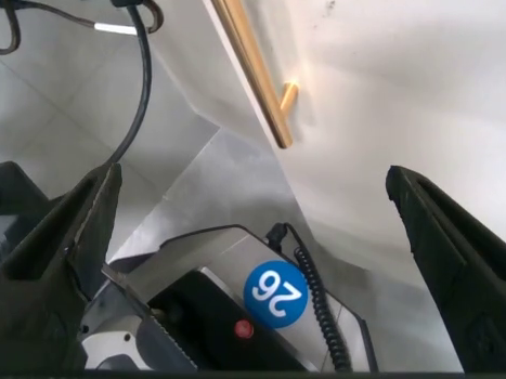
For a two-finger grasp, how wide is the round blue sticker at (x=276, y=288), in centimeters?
To grasp the round blue sticker at (x=276, y=288), the gripper must open about 11.0 cm.
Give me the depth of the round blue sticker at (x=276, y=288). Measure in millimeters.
From where the picture was taken, the round blue sticker at (x=276, y=288) is about 628 mm away.
